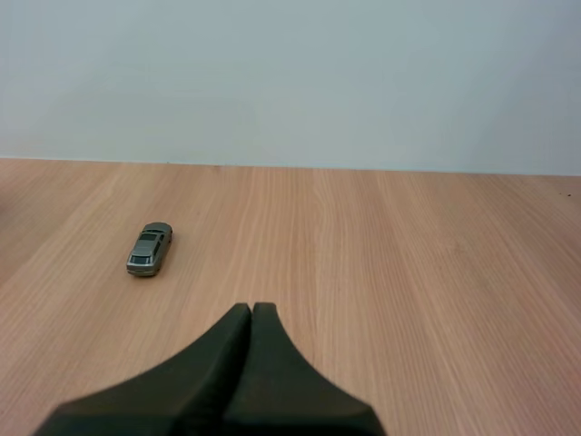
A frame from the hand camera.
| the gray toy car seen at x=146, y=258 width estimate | 2.7 cm. |
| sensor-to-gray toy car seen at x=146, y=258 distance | 30.1 cm. |
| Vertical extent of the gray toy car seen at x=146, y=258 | 2.2 cm. |
